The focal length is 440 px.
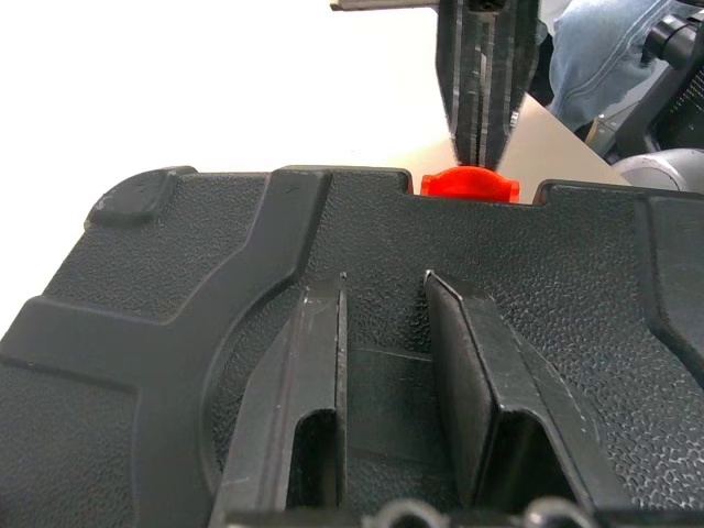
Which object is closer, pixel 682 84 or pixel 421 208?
pixel 421 208

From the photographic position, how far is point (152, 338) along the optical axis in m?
0.101

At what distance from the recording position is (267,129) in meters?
0.208

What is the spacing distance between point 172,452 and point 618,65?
66.5 cm

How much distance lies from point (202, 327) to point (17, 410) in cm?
4.6

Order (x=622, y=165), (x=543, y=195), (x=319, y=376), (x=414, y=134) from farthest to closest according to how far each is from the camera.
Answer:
(x=622, y=165), (x=414, y=134), (x=543, y=195), (x=319, y=376)

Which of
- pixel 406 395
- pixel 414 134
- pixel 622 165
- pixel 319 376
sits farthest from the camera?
pixel 622 165

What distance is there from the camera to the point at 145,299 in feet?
0.358

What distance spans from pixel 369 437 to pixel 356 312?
2.8 cm

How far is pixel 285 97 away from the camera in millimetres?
222

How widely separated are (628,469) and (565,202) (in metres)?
0.060

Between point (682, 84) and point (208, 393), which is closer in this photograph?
point (208, 393)

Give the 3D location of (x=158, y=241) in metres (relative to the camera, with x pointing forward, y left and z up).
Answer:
(0.121, 0.054, 0.007)

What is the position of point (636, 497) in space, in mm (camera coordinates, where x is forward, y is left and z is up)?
(73, -48, -40)

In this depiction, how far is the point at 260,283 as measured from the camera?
10.5cm

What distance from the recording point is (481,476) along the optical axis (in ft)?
0.213

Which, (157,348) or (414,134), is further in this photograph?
(414,134)

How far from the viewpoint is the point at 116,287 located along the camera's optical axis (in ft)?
0.374

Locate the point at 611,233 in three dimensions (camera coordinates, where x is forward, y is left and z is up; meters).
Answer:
(0.102, -0.061, 0.007)

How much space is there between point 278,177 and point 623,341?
0.094 metres

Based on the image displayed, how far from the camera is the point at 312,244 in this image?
11.2cm

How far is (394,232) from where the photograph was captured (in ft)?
0.364
